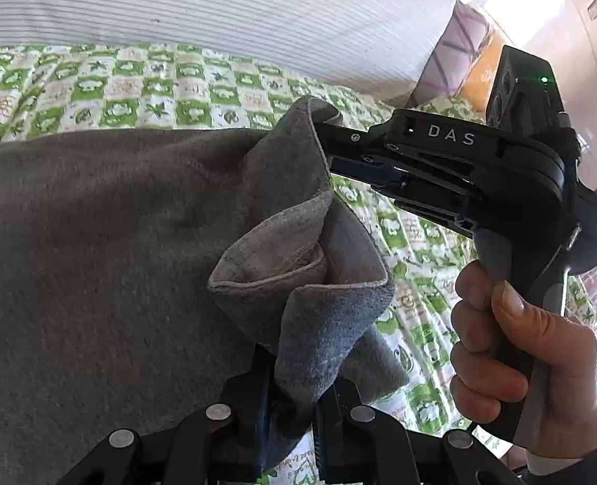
- the surface at (63, 106) depth from viewpoint: 23.1 centimetres
- measured depth of the surface at (80, 268): 13.5 centimetres
- the surface at (485, 136) camera range: 10.2 centimetres
- the surface at (327, 46) depth from viewpoint: 48.0 centimetres
- the surface at (43, 362) camera depth: 10.4 centimetres
